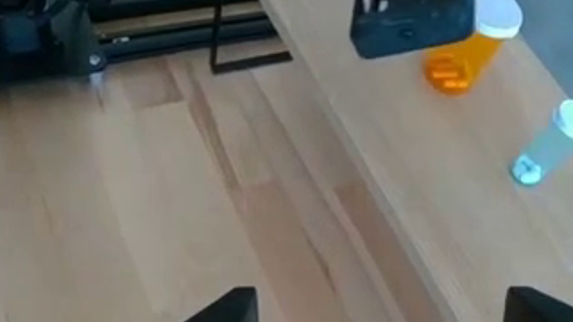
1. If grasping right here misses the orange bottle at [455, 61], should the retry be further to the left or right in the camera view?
right
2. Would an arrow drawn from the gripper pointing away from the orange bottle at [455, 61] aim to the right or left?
left
